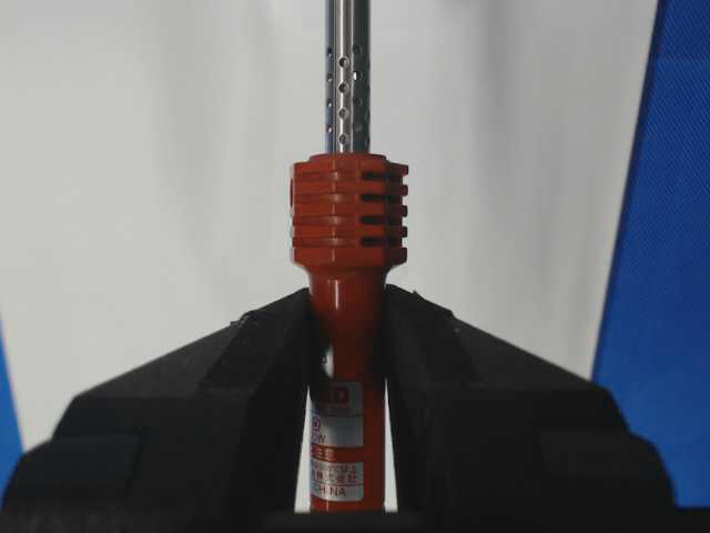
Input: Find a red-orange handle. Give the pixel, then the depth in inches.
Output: (346, 222), 5.6 inches
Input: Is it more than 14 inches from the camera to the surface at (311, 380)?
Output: no
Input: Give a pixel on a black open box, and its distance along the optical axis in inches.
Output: can't see any black open box
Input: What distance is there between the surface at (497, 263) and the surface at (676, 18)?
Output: 4.2 inches
